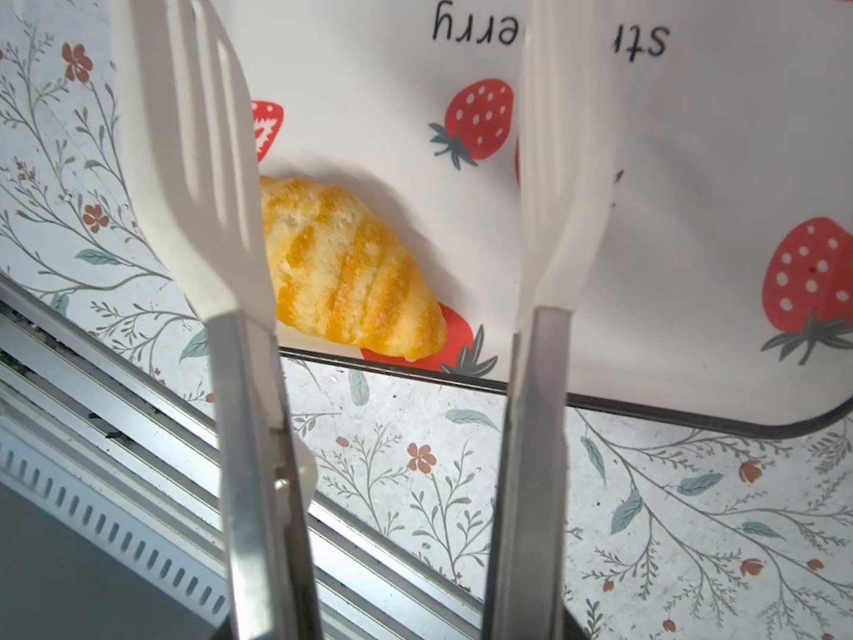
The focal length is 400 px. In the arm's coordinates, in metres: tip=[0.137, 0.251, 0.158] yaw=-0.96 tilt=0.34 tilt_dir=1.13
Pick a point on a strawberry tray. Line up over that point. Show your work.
Strawberry tray: pixel (797, 138)
Spot straight below the gripper: (438, 397)
Offset right in the picture ≈ 0.162 m
Offset up in the picture ≈ 0.123 m
Picture right, in the arm's axes = (cos(yaw), sin(yaw)) = (cos(-0.96), sin(-0.96)) = (0.574, -0.819)
Picture up, in the arm's axes = (-sin(yaw), cos(yaw)) = (0.819, 0.574)
Move = offset right × picture right + offset up × picture up = 0.162 × (0.574, -0.819) + 0.123 × (0.819, 0.574) = (0.194, -0.062) m
Target = tip + move = (0.137, 0.251) + (0.194, -0.062) = (0.331, 0.189) m
Length of the move = √(0.194² + (-0.062)²) = 0.204 m
Lined up to begin with (within 0.02 m)? 0.204 ≥ 0.02, so no
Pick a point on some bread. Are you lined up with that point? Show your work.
Bread: pixel (355, 297)
Spot straight below the gripper: (438, 397)
Offset right in the picture ≈ -0.035 m
Offset up in the picture ≈ 0.056 m
Picture right, in the arm's axes = (cos(yaw), sin(yaw)) = (cos(-0.96), sin(-0.96)) = (0.574, -0.819)
Picture up, in the arm's axes = (-sin(yaw), cos(yaw)) = (0.819, 0.574)
Move = offset right × picture right + offset up × picture up = -0.035 × (0.574, -0.819) + 0.056 × (0.819, 0.574) = (0.026, 0.061) m
Target = tip + move = (0.137, 0.251) + (0.026, 0.061) = (0.163, 0.312) m
Length of the move = √(0.026² + 0.061²) = 0.066 m
Lined up (within 0.02 m)? 0.066 ≥ 0.02, so no
